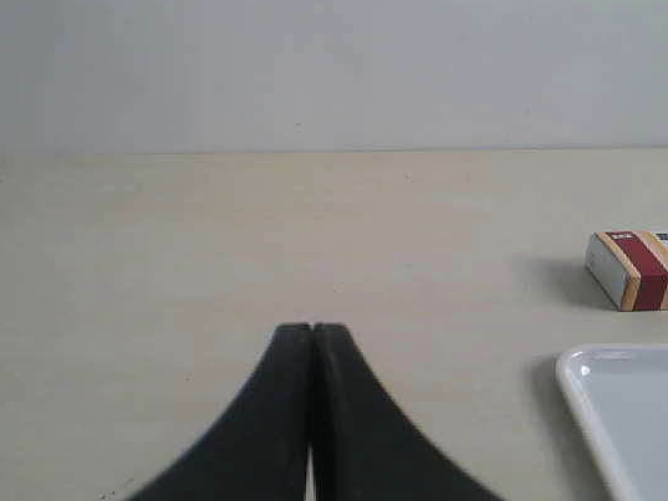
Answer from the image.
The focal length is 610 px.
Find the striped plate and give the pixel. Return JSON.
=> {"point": null}
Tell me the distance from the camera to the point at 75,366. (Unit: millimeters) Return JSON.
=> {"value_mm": 398}
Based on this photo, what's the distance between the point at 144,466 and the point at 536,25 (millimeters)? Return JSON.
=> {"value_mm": 513}
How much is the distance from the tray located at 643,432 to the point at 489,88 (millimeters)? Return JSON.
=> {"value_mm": 382}
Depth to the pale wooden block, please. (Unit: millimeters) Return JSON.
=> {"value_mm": null}
